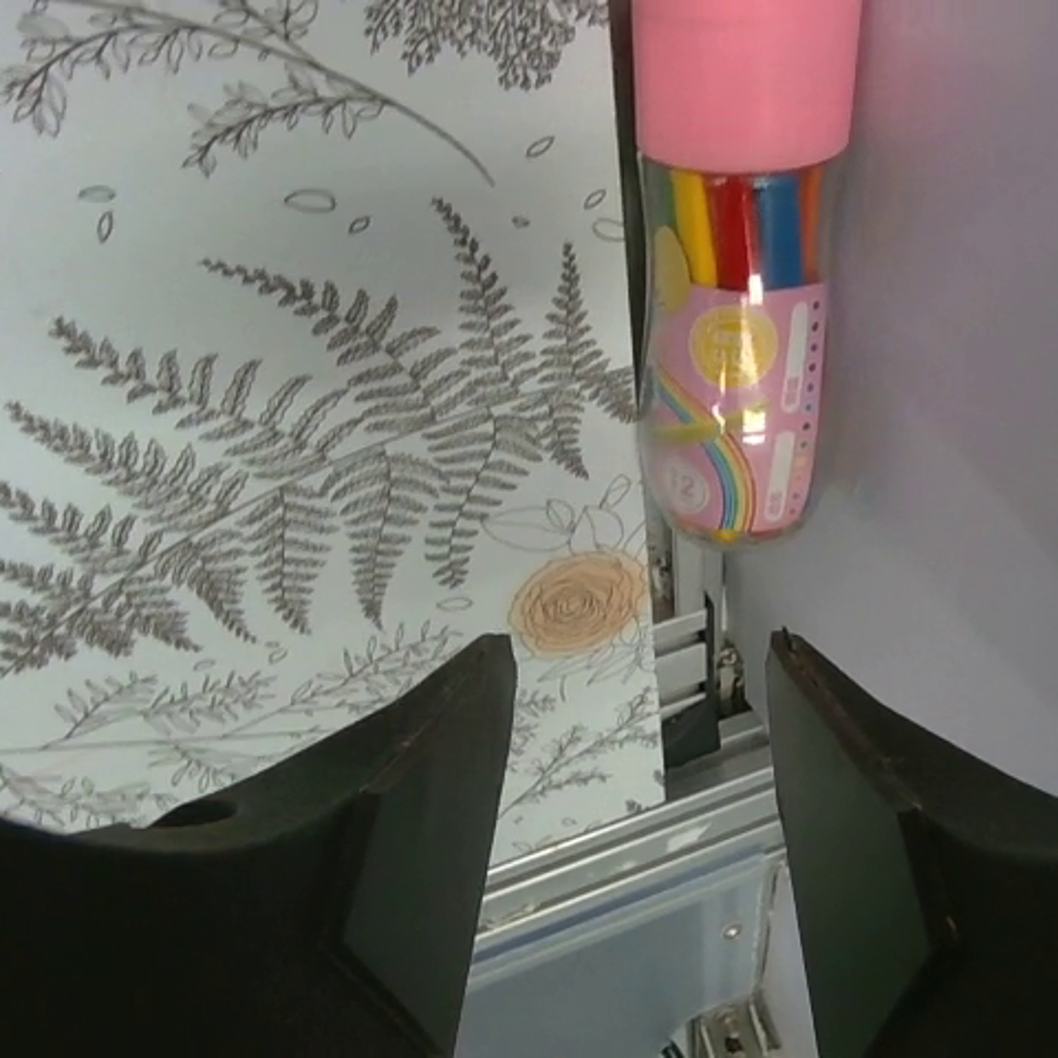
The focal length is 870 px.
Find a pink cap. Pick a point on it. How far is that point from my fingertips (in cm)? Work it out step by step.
Where the fingertips would meet: at (638, 650), depth ~ 14.9 cm
Pink cap: at (746, 82), depth ~ 15.1 cm
Ahead = object depth - fingertip depth = 15.1 - 14.9 = 0.2 cm
Right of the fingertips ~ 1.9 cm
Down from the fingertips ~ -9.9 cm
Straight-line distance = sqrt(ahead**2 + right**2 + down**2) = sqrt(0.2**2 + 1.9**2 + (-9.9)**2) = 10.1 cm
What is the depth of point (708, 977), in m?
0.469
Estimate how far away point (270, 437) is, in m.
0.182
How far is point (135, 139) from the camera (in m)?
0.141
